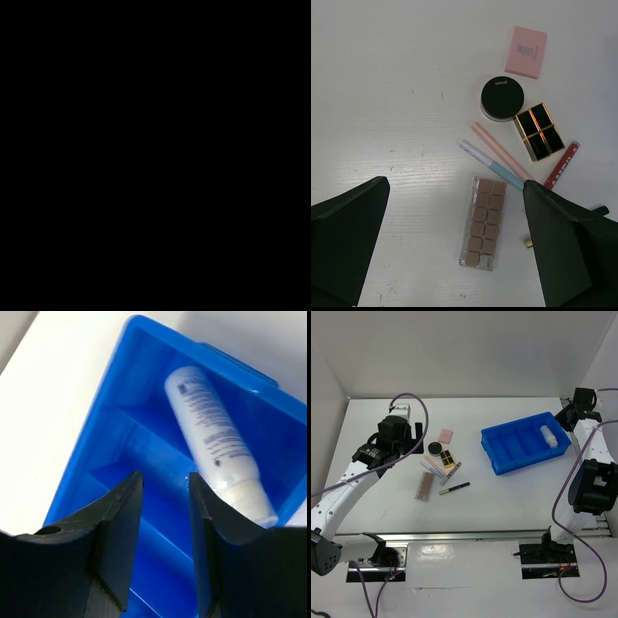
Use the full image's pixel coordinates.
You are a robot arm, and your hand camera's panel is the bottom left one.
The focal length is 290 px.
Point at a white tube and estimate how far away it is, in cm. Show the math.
Location: (217, 432)
Endpoints: (196, 464), (241, 437)
Apparent span = sqrt((241 - 196)**2 + (464 - 437)**2) = 52 px
True span ~ 4.3 cm
Distance = focal length * true span / apparent span = 290 * 4.3 / 52 = 24.0 cm
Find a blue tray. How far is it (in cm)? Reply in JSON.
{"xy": [302, 418], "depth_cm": 20.1}
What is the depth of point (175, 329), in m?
0.321
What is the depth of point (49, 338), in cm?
39.8
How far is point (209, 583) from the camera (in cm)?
7.7
